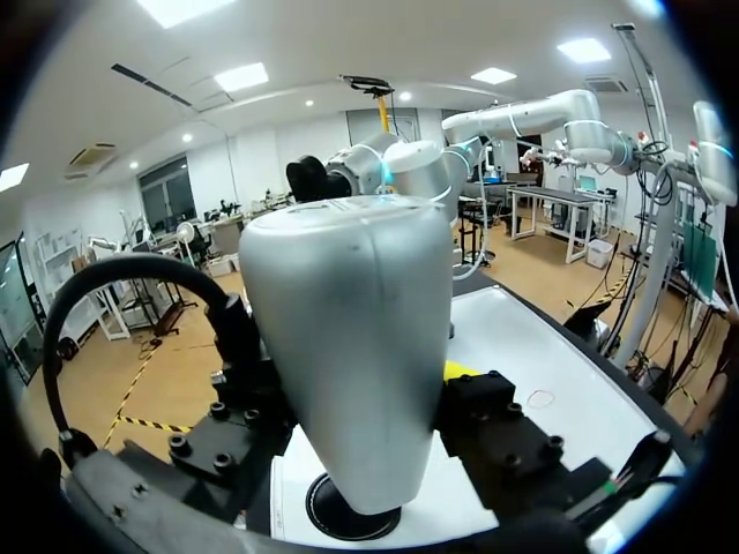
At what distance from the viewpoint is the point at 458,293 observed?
2.080 ft

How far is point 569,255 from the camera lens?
2.17m

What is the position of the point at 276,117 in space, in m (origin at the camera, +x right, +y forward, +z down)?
(-1.723, 3.704, -2.839)

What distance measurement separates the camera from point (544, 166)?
168.63 inches

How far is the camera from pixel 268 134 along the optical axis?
13.293ft

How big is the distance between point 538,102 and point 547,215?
422.9cm

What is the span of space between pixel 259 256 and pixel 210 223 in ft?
15.29

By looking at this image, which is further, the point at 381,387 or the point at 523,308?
the point at 523,308

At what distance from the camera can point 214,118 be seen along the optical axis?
9.174 feet

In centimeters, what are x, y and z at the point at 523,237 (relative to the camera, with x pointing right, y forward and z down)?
(235.0, 316.2, -48.1)

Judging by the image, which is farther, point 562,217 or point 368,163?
point 562,217

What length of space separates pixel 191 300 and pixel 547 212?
5883 millimetres

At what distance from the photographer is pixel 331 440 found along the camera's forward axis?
2.74 inches

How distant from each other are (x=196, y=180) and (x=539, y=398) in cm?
585.8

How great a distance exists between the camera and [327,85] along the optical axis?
2.93 m

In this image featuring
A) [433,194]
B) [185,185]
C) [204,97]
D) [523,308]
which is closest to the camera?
[433,194]

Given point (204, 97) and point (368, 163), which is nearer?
point (368, 163)

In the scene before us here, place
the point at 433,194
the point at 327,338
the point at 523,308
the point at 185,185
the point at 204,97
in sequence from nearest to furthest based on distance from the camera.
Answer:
1. the point at 327,338
2. the point at 433,194
3. the point at 523,308
4. the point at 204,97
5. the point at 185,185

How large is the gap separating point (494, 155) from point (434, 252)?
5469 mm

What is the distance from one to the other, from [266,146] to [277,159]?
15.55 inches

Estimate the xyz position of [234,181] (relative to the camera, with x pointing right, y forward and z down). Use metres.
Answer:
(-2.780, 4.317, -1.813)

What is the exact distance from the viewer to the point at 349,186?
15.90 inches

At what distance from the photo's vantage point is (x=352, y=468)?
0.07 metres
